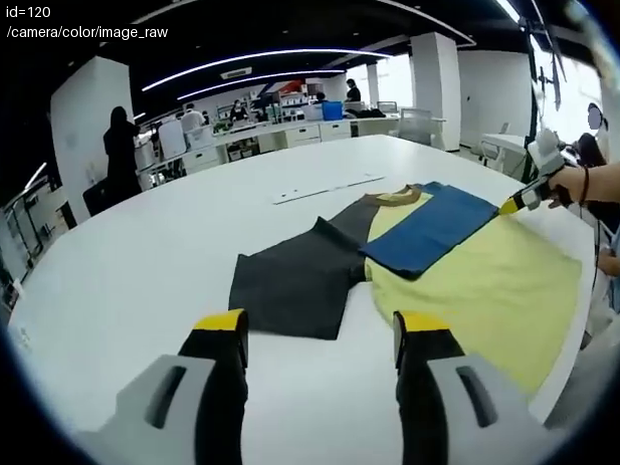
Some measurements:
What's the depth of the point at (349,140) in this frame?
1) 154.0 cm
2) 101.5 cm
2
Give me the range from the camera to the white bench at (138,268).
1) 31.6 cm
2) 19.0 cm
1
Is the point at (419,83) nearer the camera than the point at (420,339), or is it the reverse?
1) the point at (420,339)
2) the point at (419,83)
1
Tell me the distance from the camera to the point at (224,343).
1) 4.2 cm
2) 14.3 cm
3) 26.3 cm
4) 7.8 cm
4
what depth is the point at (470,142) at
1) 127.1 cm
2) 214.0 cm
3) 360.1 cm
3
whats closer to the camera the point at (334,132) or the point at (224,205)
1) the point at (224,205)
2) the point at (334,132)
1
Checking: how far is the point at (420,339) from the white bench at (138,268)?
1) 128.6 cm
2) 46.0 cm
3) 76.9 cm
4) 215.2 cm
2
